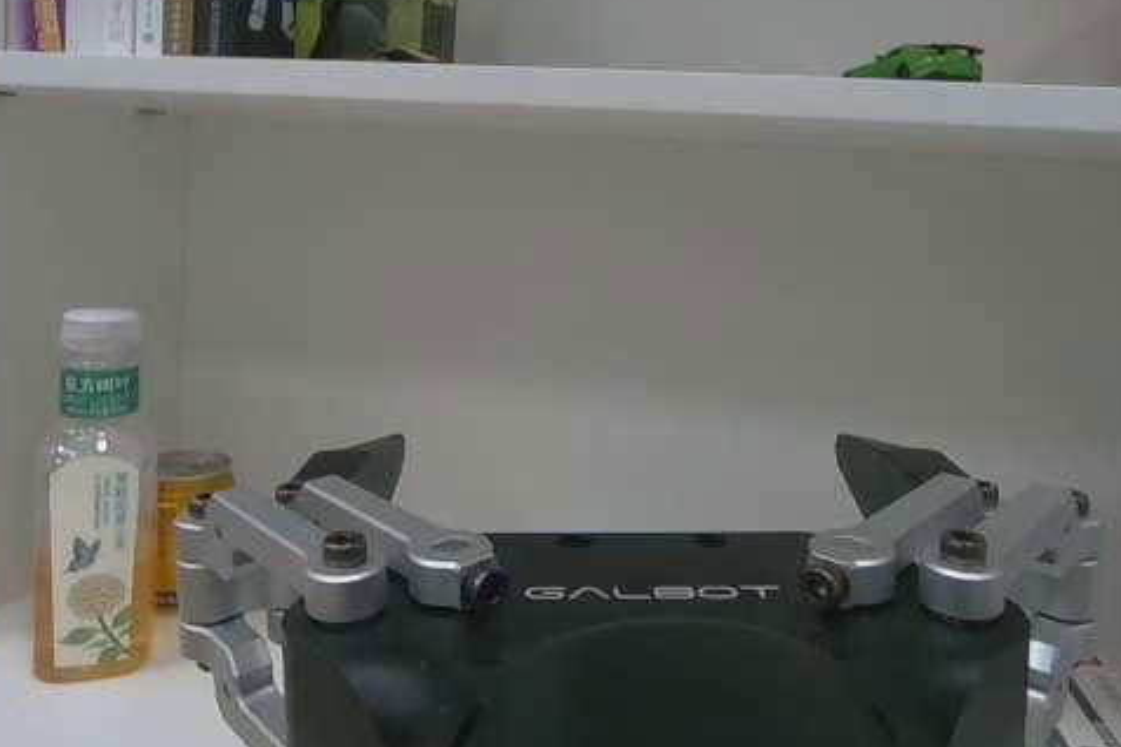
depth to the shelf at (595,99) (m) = 0.417
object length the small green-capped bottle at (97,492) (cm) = 20.5
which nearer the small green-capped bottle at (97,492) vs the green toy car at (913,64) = green toy car
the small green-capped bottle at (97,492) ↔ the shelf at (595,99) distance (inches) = 13.6
